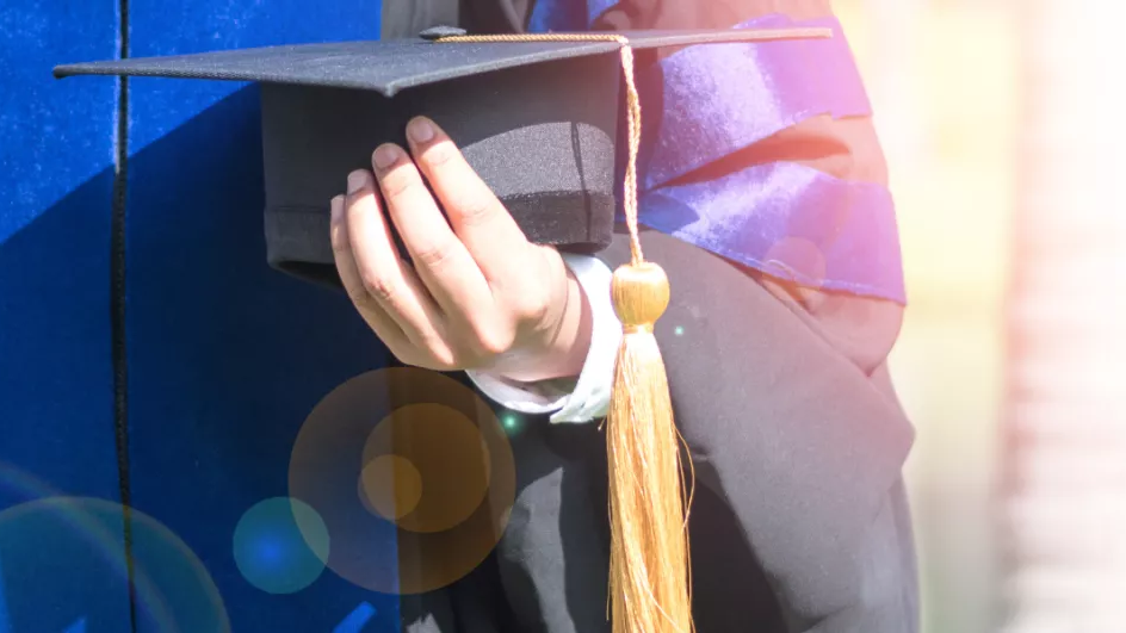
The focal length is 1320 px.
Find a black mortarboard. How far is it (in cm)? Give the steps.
Location: (447, 86)
Endpoints: (54, 73), (828, 35)
Size in pixels = sqrt((828 - 54)^2 + (73 - 35)^2) = 775 px
True size ≈ 31.0 cm
Depth = focal length * true size / size in pixels = 1320 * 31.0 / 775 = 52.8 cm
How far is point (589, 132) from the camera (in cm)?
55.3
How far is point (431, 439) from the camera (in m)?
0.65
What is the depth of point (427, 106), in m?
0.51
